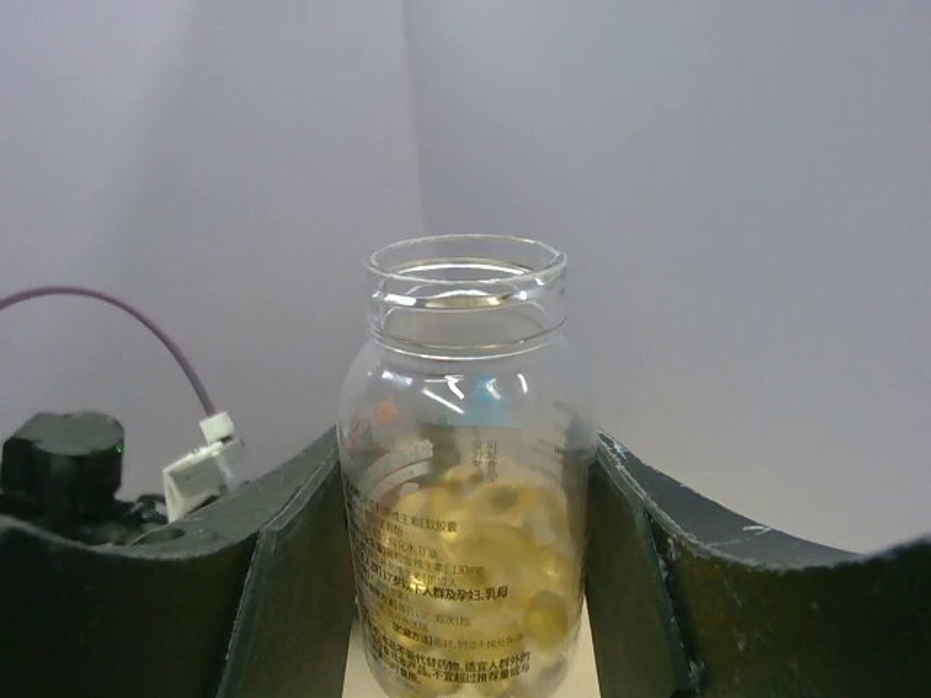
Query: Point to any pills. Return JSON.
Result: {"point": [488, 589]}
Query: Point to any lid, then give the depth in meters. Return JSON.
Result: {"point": null, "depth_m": null}
